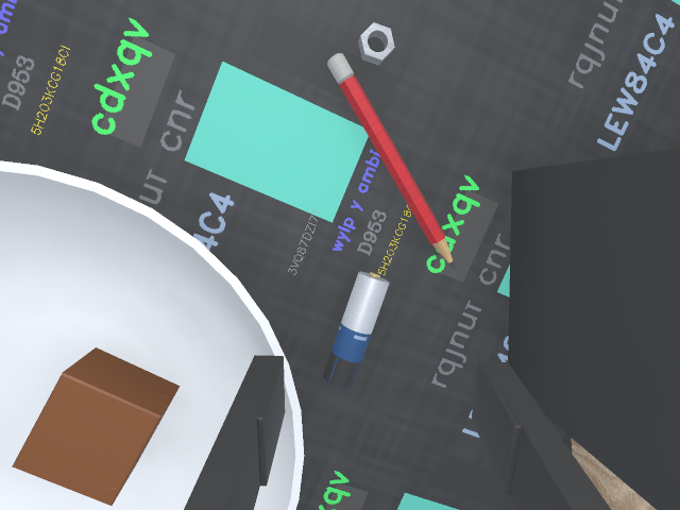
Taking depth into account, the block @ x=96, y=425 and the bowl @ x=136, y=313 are 1.7 inches apart.
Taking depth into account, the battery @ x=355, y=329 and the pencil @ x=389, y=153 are 3.0 inches apart.
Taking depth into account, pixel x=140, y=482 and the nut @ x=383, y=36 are 8.7 inches apart.
